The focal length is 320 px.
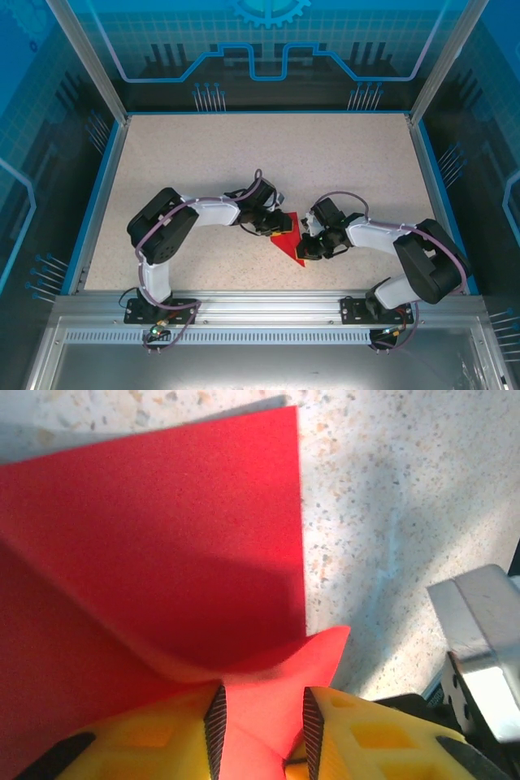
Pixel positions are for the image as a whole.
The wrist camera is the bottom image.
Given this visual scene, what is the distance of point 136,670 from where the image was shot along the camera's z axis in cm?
7.8

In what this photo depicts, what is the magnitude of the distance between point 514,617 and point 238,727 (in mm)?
94

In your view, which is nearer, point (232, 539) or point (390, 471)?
point (232, 539)

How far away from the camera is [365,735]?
2.67 inches

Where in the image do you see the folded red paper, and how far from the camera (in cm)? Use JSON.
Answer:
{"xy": [163, 496], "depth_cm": 6.9}

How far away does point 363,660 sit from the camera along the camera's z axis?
0.179 metres

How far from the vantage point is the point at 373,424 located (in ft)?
0.380

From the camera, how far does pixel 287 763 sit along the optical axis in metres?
0.149

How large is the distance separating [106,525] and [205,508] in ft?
0.077

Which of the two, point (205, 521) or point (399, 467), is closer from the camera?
point (205, 521)

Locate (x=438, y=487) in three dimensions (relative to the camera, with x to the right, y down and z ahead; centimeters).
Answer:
(10.1, -5.5, 17.7)

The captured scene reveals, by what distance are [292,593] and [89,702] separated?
69mm

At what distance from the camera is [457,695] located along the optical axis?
5.50 inches

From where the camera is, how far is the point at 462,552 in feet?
0.829

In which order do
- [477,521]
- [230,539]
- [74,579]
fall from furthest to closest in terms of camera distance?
[477,521] > [230,539] > [74,579]

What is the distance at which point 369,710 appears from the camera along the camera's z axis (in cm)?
7.2

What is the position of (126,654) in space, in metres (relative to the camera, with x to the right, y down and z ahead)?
(-0.031, 0.016, 0.074)

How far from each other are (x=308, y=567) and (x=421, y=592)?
0.440 feet
